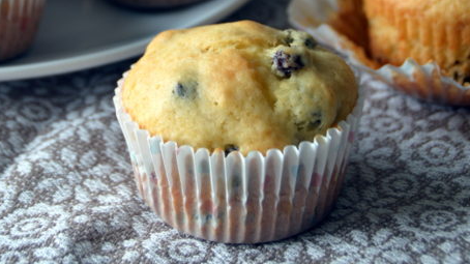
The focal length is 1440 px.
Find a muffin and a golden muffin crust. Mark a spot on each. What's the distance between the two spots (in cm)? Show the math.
Muffin: pixel (238, 128), depth ≈ 40.6 cm
Golden muffin crust: pixel (238, 87), depth ≈ 41.2 cm
Gap in the image plane ≈ 1.1 cm
Depth gap = 41.2 - 40.6 = 0.6 cm
Straight-line distance = √(gap in the image plane² + depth gap²) = √(1.1² + 0.6²) = 1.3 cm
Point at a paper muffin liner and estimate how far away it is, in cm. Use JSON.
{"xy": [238, 182], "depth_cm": 40.7}
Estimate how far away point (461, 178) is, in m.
0.445
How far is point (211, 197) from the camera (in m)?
0.411
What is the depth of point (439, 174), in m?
0.448
